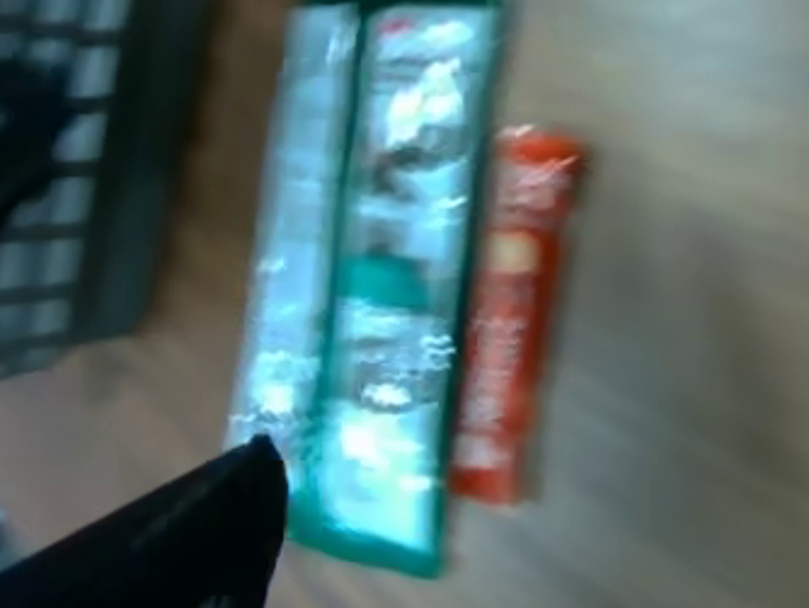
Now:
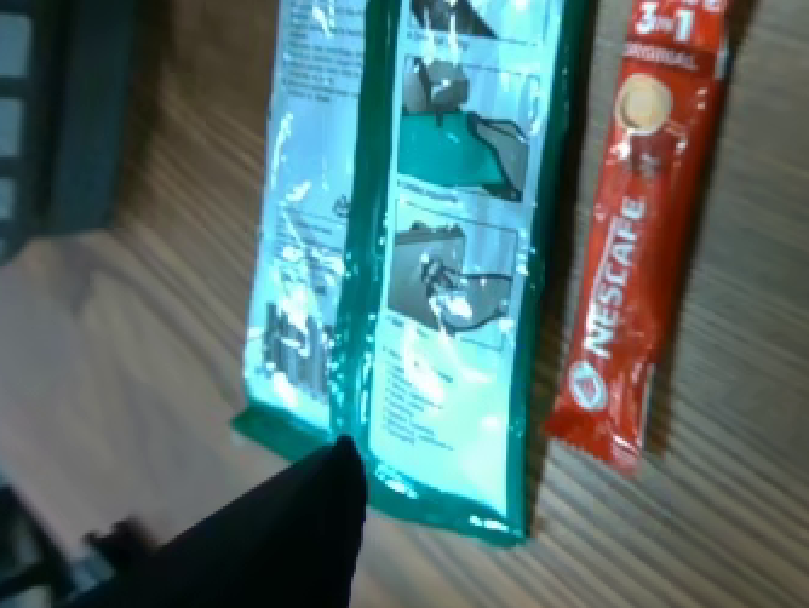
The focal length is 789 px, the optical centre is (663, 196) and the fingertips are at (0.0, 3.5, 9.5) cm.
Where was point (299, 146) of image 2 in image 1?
[282, 276]
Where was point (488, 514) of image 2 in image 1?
[411, 553]
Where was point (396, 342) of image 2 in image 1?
[350, 424]
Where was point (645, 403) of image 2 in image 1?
[524, 464]
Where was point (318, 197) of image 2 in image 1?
[295, 315]
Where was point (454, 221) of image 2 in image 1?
[391, 333]
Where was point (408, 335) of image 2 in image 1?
[358, 418]
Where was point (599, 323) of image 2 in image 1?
[494, 405]
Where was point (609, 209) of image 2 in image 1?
[495, 324]
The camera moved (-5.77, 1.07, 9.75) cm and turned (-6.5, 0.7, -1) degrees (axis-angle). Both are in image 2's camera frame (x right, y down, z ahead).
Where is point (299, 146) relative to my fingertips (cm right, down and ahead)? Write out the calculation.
In image 1: (282, 276)
Lens distortion: small
Corrected for the turn = (282, 276) rotated by (6.5, -0.7, 1) degrees = (271, 180)
Shift in y = 180 - 146 = 34 px
Pixels from centre = 180 - 196 = -16 px
Depth = (focal length * move down - pixels from centre * move ahead) / shift = (789 * 1.07 - (-16) * 9.75) / 34 = (844.23 - (-156)) / 34 = 1000.23 / 34 = 29.4 cm
Right of the camera = (x - centre x) * depth / focal length = (299 - 663) * 29.4 / 789 = -13.6 cm
Down from the camera = (y - centre y) * depth / focal length = (146 - 196) * 29.4 / 789 = -1.9 cm
Offset = (right, down, depth) - fingertips = (-13.6, -1.9, 29.4) - (0.0, 3.5, 9.5) = (-13.6, -5.4, 19.9) cm
Is that point where the fingertips would close? no
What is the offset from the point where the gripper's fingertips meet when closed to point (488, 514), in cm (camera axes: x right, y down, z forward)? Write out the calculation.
In image 1: (411, 553)
Lens distortion: small
Corrected for the turn = (411, 553) rotated by (6.5, -0.7, 1) degrees = (406, 447)
Shift in x = 406 - 488 = -82 px
Pixels from centre = 406 - 663 = -257 px
Depth = (focal length * move right - pixels from centre * move ahead) / shift = (789 * (-5.77) - (-257) * 9.75) / (-82) = (-4552.53 - (-2505.75)) / (-82) = -2046.78 / (-82) = 25.0 cm
Right of the camera = (x - centre x) * depth / focal length = (488 - 663) * 25.0 / 789 = -5.5 cm
Down from the camera = (y - centre y) * depth / focal length = (514 - 196) * 25.0 / 789 = 10.1 cm
Offset = (right, down, depth) - fingertips = (-5.5, 10.1, 25.0) - (0.0, 3.5, 9.5) = (-5.5, 6.6, 15.5) cm
Is that point where the fingertips would close? no
